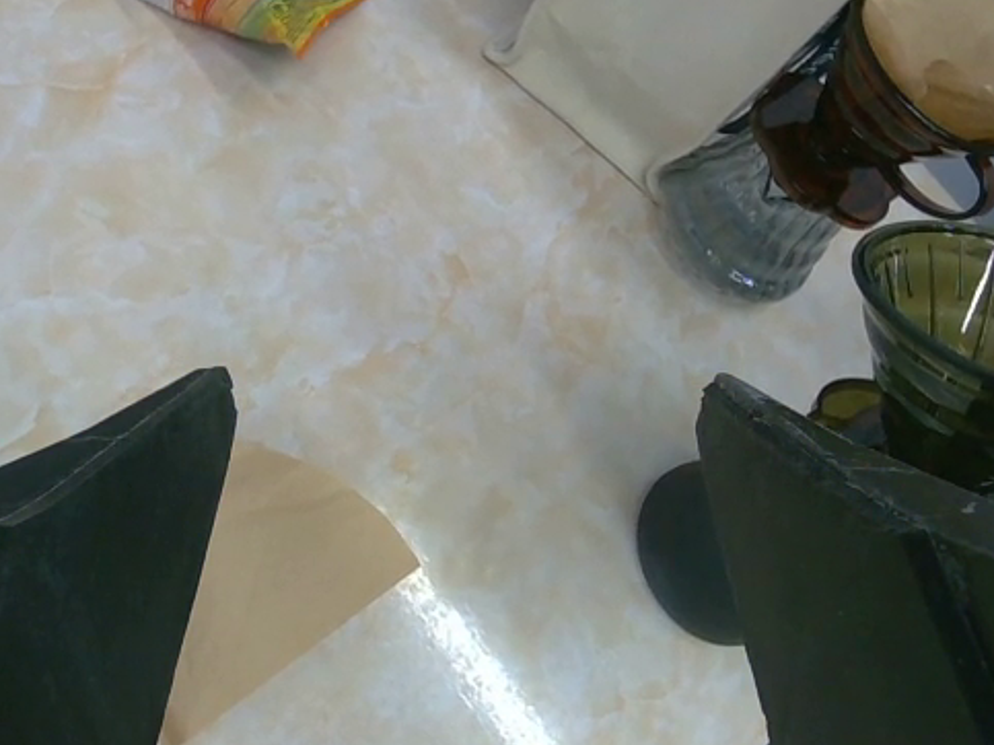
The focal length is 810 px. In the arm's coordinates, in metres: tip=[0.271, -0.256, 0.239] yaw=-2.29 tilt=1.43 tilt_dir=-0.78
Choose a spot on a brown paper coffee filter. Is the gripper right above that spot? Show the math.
Brown paper coffee filter: at (945, 38)
Where the gripper would land: (276, 594)
Gap right in the picture ~ 0.242 m
Gap up in the picture ~ 0.221 m
Picture right, in the arm's axes = (cos(yaw), sin(yaw)) = (cos(-2.29), sin(-2.29)) = (-0.659, -0.752)
Picture up, in the arm's axes = (-sin(yaw), cos(yaw)) = (0.752, -0.659)
Move = gap right * picture right + gap up * picture up = 0.242 * (-0.659, -0.752) + 0.221 * (0.752, -0.659) = (0.007, -0.328) m
Target = tip + move = (0.271, -0.256) + (0.007, -0.328) = (0.278, -0.584) m
Distance to move = sqrt(0.007**2 + (-0.328)**2) = 0.328 m
Lined up (within 0.02 m)? 0.328 >= 0.02, so no
